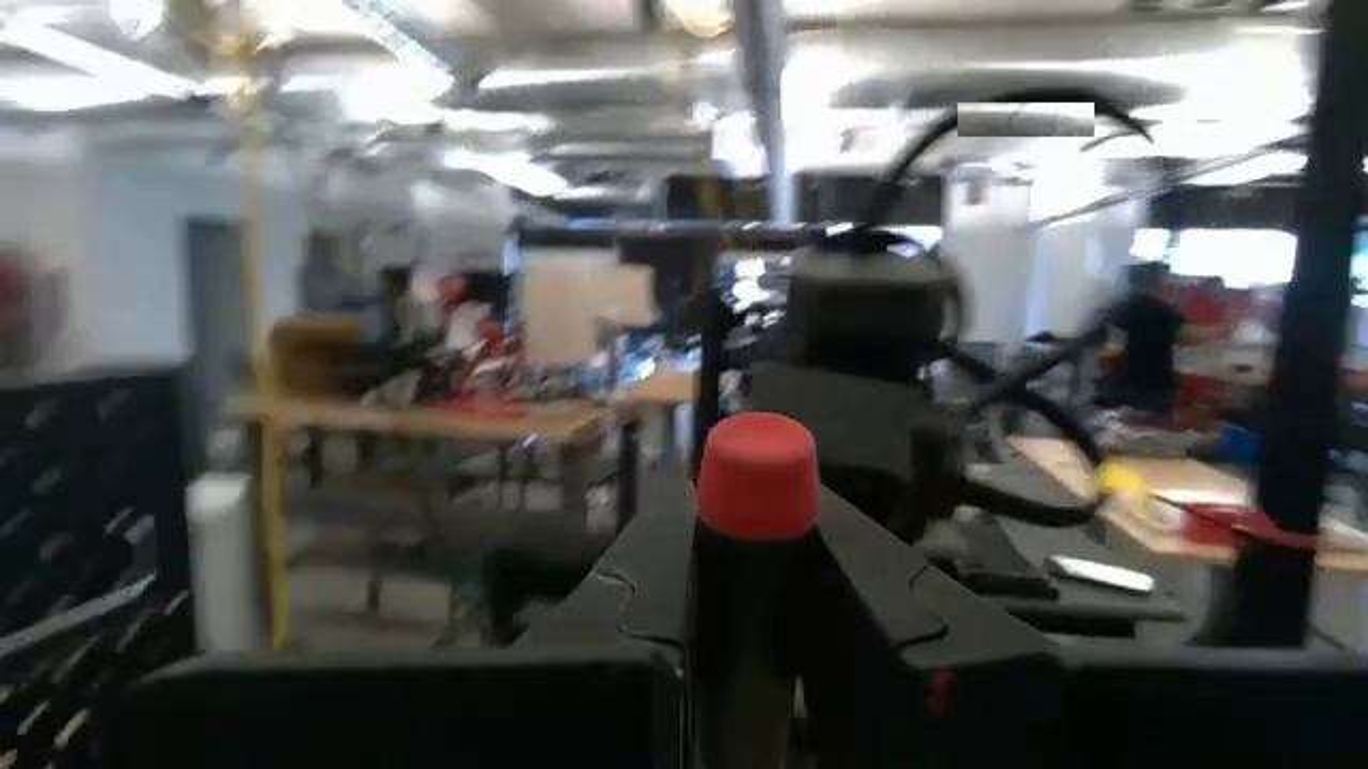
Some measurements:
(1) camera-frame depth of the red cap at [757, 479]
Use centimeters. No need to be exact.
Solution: 8
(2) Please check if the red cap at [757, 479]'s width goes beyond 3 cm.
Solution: No.
